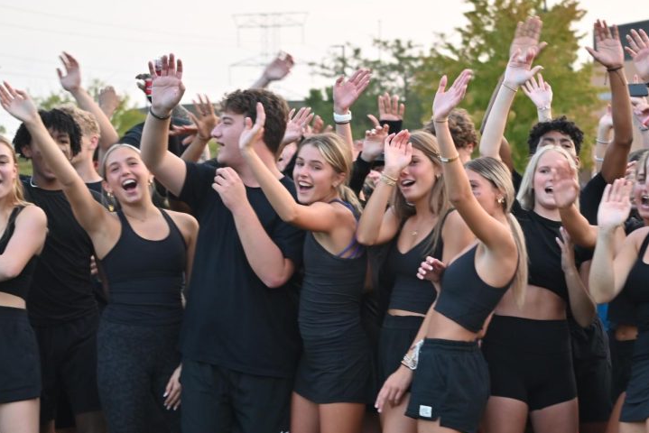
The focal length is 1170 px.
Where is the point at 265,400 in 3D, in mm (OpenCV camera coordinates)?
(-286, 902, 5774)

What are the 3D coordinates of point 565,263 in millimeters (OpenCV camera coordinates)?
(1194, 235, 5735)

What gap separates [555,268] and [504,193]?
56 centimetres

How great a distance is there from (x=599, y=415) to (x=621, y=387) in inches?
18.5

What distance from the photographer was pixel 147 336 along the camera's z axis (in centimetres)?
608

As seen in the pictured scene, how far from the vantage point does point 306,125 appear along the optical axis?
24.1 ft

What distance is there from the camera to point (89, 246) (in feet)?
22.3

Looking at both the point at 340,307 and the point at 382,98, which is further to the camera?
the point at 382,98

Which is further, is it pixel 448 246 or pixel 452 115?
pixel 452 115

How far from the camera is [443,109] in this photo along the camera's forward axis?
5.34 meters

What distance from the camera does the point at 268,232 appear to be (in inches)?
234

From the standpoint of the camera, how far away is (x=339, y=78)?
6767 mm

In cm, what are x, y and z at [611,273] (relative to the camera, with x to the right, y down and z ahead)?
(131, 26, 527)

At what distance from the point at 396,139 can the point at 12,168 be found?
206 cm

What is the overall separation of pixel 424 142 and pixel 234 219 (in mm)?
1022

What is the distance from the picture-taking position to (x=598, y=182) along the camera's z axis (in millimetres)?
6407

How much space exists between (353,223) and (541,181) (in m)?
0.96

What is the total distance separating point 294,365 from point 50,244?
1725 mm

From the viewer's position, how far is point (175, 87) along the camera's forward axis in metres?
5.90

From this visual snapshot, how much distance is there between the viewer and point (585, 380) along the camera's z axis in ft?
20.3

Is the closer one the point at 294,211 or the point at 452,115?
the point at 294,211
